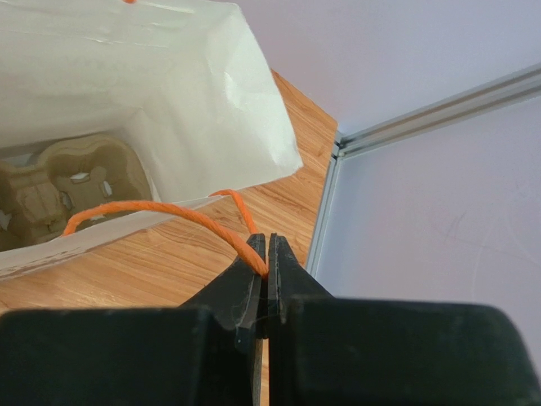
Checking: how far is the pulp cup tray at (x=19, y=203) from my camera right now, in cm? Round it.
32cm
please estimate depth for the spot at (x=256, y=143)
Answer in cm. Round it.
25cm
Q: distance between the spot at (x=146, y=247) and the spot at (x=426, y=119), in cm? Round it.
48cm
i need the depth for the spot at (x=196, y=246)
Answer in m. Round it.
0.47m
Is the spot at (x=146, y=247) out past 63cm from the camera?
no
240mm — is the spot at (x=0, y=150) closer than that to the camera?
no
